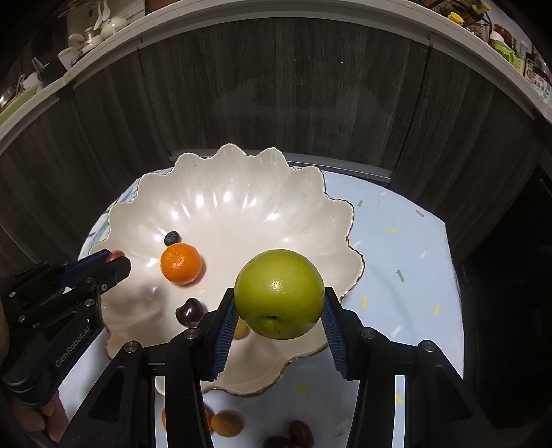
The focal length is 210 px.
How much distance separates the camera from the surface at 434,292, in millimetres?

201 millimetres.

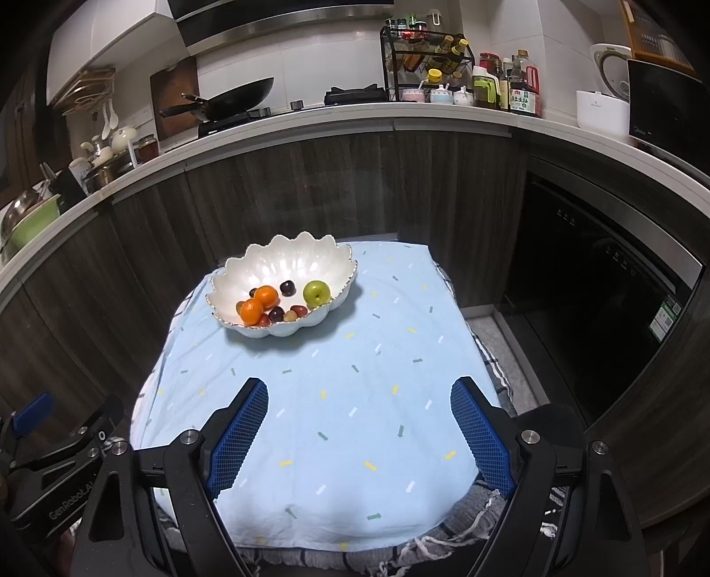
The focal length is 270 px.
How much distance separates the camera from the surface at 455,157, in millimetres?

647 millimetres.

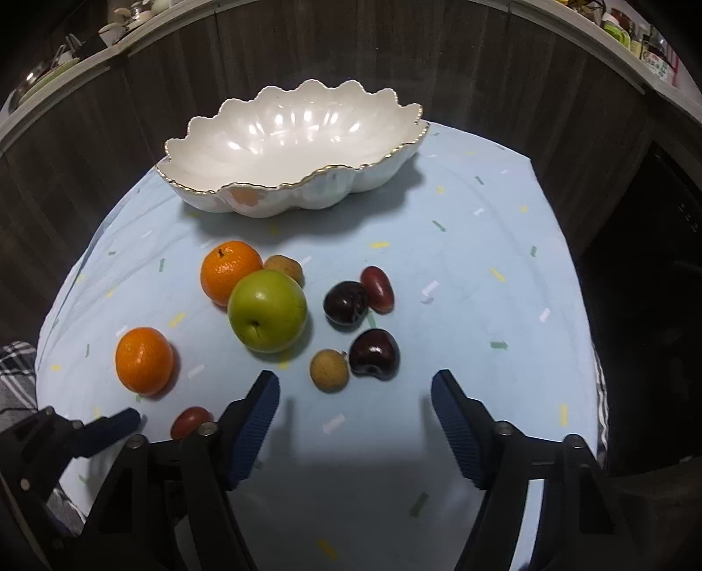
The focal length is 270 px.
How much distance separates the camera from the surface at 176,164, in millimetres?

210 millimetres.

